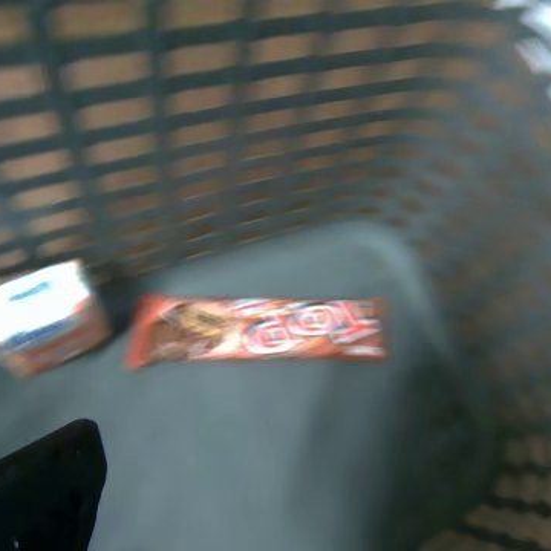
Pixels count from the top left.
### How distant is the red snack packet at <185, 328> from the gripper fingertips? Measure in cm. Round it. Number only.
25

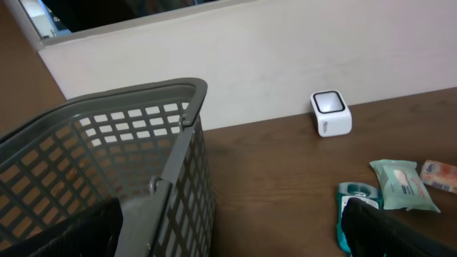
### How distant is the green wipes pack at <405, 193> from the gripper fingertips? Measure in cm. Round it. Number only.
45

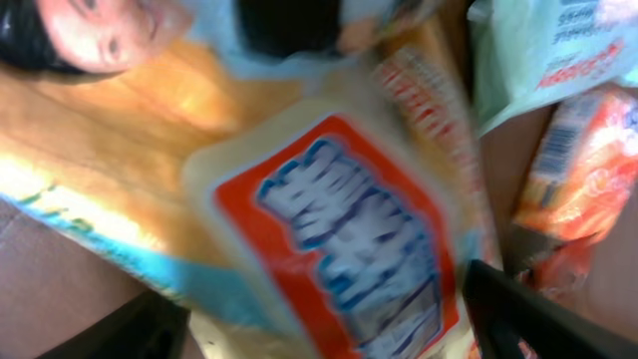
### How distant is the barcode at <552, 165> from the gripper fingertips? Measure in cm. Round it. Number only.
14

